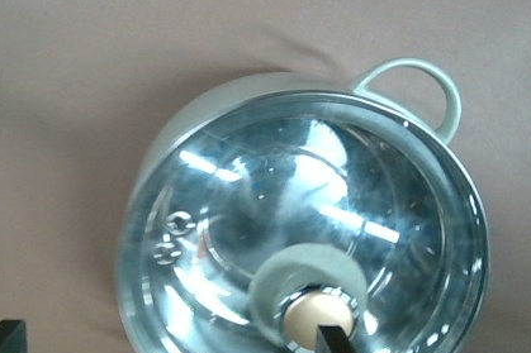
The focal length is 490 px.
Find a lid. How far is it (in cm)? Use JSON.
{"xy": [307, 204], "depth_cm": 39.0}
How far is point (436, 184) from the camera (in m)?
0.307
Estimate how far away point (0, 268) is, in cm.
45.7
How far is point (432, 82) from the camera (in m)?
0.418
